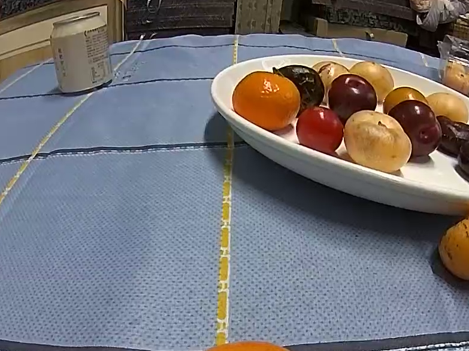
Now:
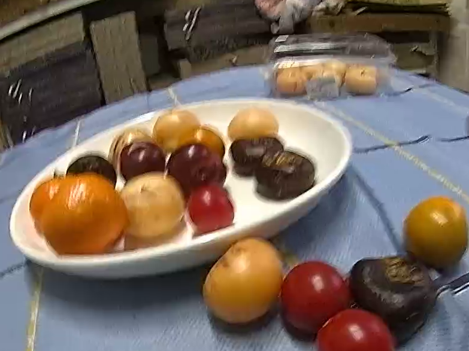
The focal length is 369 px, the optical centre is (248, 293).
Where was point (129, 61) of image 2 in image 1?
[270, 0]
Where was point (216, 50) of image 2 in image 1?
[357, 20]
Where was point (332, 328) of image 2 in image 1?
out of view
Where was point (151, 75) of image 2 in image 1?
[284, 21]
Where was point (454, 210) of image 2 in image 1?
out of view
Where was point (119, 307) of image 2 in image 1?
[335, 222]
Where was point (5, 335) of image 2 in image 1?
[184, 208]
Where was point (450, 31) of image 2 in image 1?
out of view
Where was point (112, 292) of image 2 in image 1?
[325, 206]
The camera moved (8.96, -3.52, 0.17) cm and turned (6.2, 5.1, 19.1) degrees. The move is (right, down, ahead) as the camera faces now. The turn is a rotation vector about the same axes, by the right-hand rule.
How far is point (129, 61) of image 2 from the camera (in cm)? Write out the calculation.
Match in image 1: (270, 0)
Lens distortion: too large to triangulate
Depth: about 109.2 cm
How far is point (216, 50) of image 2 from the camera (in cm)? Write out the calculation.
Match in image 1: (357, 20)
Lens distortion: too large to triangulate
Depth: about 112.6 cm
